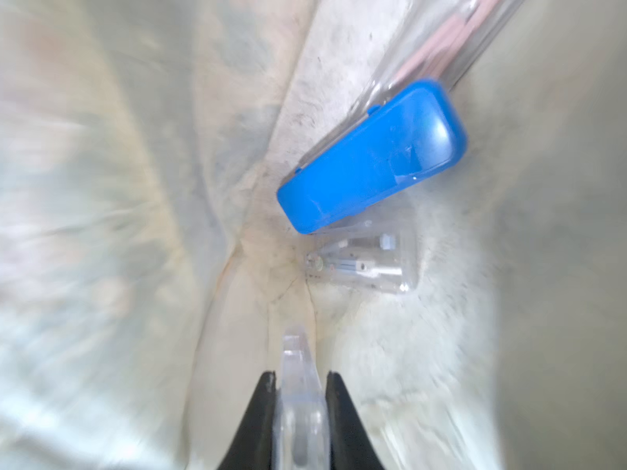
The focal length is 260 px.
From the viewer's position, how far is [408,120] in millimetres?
132

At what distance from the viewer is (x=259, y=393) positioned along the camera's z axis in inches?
2.97

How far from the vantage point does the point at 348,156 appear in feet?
0.511

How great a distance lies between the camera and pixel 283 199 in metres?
0.192

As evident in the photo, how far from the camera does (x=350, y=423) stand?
6.4 cm

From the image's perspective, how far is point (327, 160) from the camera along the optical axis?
16.4 cm

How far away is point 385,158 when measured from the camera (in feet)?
0.475

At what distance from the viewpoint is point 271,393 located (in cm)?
7.7
